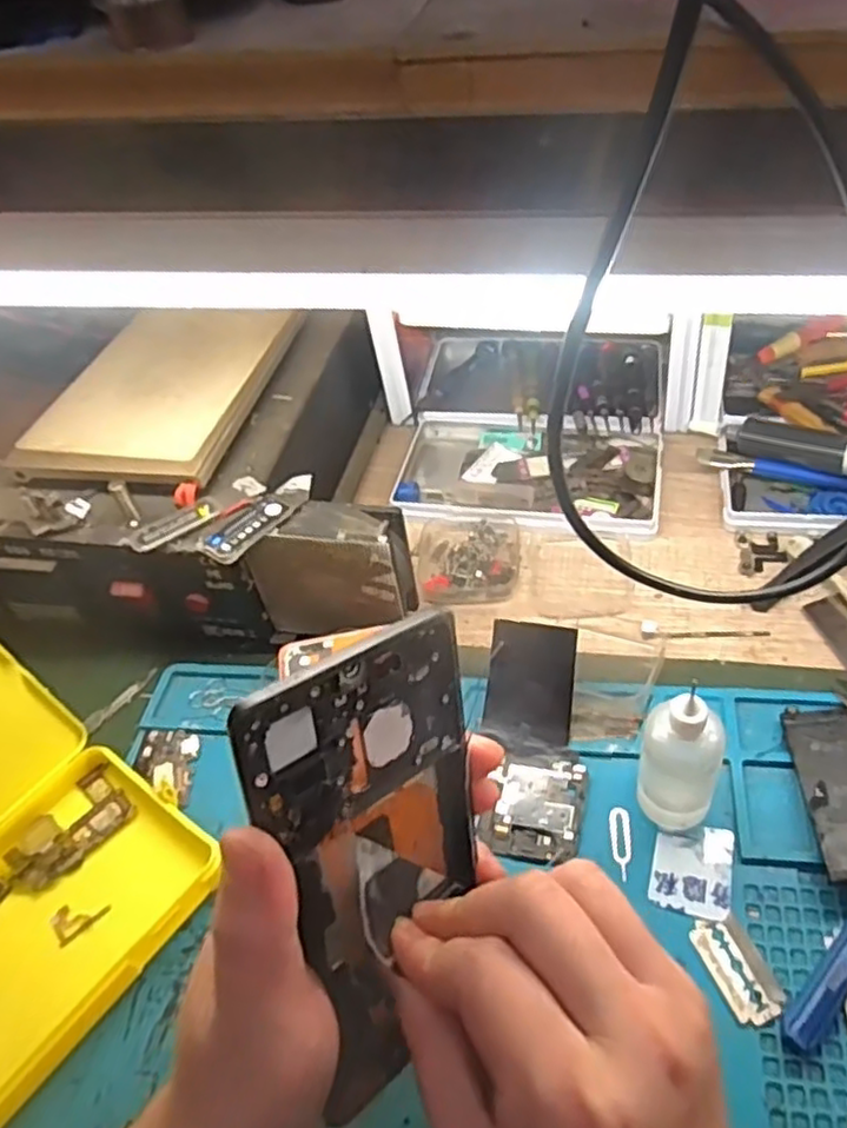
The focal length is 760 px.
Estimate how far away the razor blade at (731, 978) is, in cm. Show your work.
Opposite edges: (702, 920), (763, 1028)
Actual span across the view ~ 5.0 cm
Apparent span = sqrt((763 - 702)**2 + (1028 - 920)**2) = 124 px
Distance = focal length * actual span / apparent span = 760 * 5.0 / 124 = 30.6 cm
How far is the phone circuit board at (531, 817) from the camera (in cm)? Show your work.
Opposite edges: (533, 756), (533, 865)
Actual span across the view ~ 5.2 cm
Apparent span = 865 - 756 = 109 px
Distance = focal length * actual span / apparent span = 760 * 5.2 / 109 = 36.3 cm
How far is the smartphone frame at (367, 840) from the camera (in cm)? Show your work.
Opposite edges: (302, 670), (403, 1071)
Actual span across the view ~ 13.2 cm
Apparent span = sqrt((403 - 302)**2 + (1071 - 670)**2) = 414 px
Distance = focal length * actual span / apparent span = 760 * 13.2 / 414 = 24.2 cm
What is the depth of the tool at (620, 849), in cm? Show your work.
Opposite edges: (618, 806), (624, 882)
Actual span across the view ~ 3.5 cm
Apparent span = sqrt((624 - 618)**2 + (882 - 806)**2) = 76 px
Distance = focal length * actual span / apparent span = 760 * 3.5 / 76 = 35.0 cm
